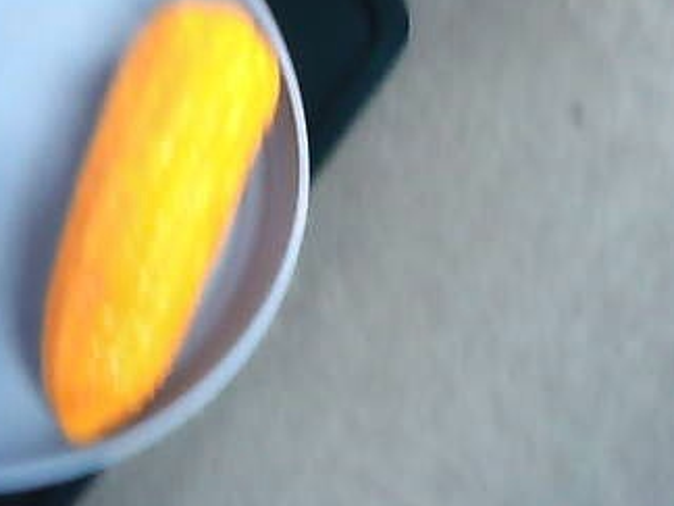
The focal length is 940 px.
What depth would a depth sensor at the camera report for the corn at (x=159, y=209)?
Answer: The depth is 11.0 inches.
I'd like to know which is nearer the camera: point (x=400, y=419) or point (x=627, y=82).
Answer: Point (x=400, y=419) is nearer the lens.
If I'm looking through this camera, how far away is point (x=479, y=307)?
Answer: It's roughly 14.2 inches from the lens.
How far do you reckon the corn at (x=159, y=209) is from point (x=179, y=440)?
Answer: Close to 3.4 inches.
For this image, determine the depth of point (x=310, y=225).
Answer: It's about 13.8 inches away.
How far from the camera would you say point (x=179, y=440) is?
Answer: Maybe 12.6 inches.
